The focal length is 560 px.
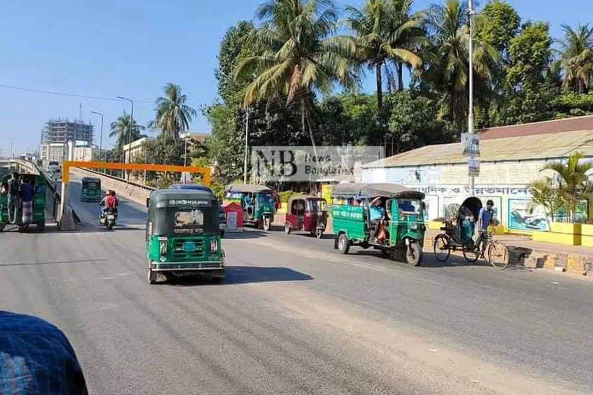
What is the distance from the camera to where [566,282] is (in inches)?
537

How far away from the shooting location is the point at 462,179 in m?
27.2

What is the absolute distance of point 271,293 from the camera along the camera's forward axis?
10263 mm

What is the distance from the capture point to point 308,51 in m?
37.0

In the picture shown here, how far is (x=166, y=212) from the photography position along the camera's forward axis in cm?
1156

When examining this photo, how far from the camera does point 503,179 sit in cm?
2503

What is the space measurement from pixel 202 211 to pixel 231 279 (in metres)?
1.60

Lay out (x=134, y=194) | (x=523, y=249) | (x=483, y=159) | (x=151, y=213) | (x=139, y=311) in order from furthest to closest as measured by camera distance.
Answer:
(x=134, y=194) → (x=483, y=159) → (x=523, y=249) → (x=151, y=213) → (x=139, y=311)

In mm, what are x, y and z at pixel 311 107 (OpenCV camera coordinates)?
(1075, -6567, 40373)

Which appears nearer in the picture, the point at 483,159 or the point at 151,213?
the point at 151,213

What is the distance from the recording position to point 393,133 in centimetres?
4030

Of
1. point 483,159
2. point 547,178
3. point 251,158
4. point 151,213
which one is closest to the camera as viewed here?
point 151,213

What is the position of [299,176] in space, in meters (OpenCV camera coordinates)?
(0.23, -1.62, 42.97)

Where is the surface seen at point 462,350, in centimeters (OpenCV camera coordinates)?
(200, 185, 682)

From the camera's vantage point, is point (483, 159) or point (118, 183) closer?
point (483, 159)

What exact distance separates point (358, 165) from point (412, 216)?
22048 mm

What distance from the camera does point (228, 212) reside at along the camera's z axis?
2761 cm

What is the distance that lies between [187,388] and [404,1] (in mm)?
39741

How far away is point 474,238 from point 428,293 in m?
6.79

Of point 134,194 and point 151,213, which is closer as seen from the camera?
point 151,213

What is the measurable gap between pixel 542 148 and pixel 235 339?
73.0ft

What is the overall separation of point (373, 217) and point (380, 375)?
11.8 m

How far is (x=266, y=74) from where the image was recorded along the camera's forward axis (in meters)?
36.3
